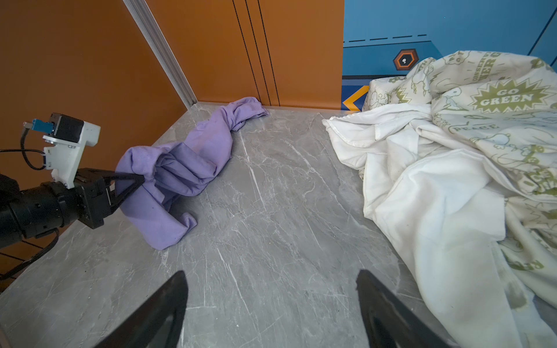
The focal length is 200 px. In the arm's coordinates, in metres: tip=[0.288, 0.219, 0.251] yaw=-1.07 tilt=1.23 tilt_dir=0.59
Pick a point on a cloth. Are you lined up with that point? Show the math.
Cloth: at (461, 192)
Going straight down, the gripper lands at: (313, 332)
Gap right in the picture ≈ 0.215 m
Gap up in the picture ≈ 0.118 m
Picture right, in the arm's axes = (cos(yaw), sin(yaw)) = (cos(-1.07), sin(-1.07)) = (0.480, -0.877)
Picture up, in the arm's axes = (-sin(yaw), cos(yaw)) = (0.877, 0.480)
Move = gap right × picture right + gap up × picture up = 0.215 × (0.480, -0.877) + 0.118 × (0.877, 0.480) = (0.207, -0.132) m
Target = tip + move = (0.288, 0.219) + (0.207, -0.132) = (0.495, 0.087) m
Distance to move = √(0.207² + (-0.132)²) = 0.246 m
Lined up (within 0.02 m)? 0.246 ≥ 0.02, so no
